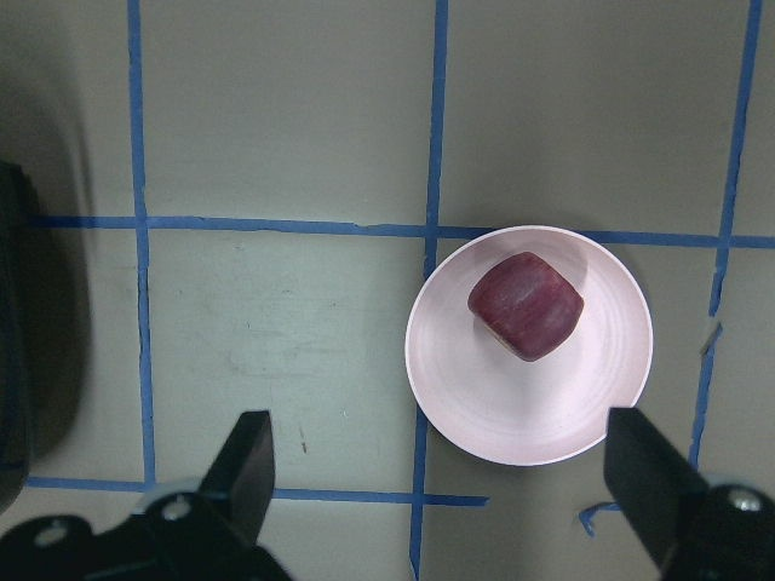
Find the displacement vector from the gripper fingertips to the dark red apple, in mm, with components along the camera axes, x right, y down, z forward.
(78, -31, 242)

